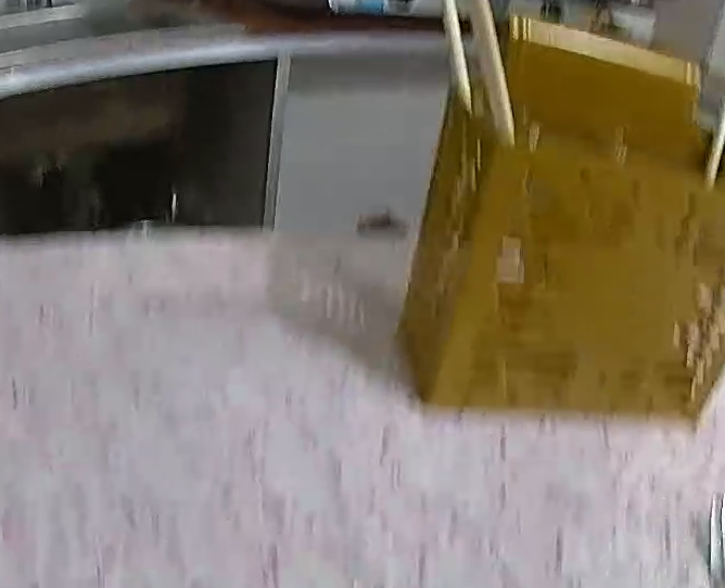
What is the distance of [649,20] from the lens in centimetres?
177.0

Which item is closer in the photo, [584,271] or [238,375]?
[584,271]

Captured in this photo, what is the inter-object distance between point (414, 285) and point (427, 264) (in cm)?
2.3

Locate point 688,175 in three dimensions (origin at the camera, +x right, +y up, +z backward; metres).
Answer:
(0.128, 0.053, -0.244)

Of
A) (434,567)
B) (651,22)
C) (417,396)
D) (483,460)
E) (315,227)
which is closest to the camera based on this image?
(434,567)

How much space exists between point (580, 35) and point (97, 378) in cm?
26.7

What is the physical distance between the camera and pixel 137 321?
0.314 metres

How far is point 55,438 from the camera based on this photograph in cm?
24.3

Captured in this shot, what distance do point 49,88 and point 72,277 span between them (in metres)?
0.571

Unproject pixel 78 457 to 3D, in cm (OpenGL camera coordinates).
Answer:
(-11.0, -6.0, -23.8)

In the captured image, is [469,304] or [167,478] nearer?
[167,478]

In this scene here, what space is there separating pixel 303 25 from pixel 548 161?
0.834 metres

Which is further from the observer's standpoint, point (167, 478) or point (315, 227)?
point (315, 227)

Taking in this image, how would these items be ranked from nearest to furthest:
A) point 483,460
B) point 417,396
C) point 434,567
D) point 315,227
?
point 434,567 < point 483,460 < point 417,396 < point 315,227

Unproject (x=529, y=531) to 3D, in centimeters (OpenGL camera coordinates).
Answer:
(6.5, -8.9, -24.1)

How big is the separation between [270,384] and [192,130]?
0.959 m

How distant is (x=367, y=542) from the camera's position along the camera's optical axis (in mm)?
226

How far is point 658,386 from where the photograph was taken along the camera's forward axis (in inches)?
11.83

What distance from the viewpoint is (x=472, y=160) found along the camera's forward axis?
10.01 inches

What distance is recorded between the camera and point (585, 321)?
27.5 centimetres

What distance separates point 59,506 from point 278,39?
0.789 metres

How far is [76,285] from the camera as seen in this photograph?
1.101 ft

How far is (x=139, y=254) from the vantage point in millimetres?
370
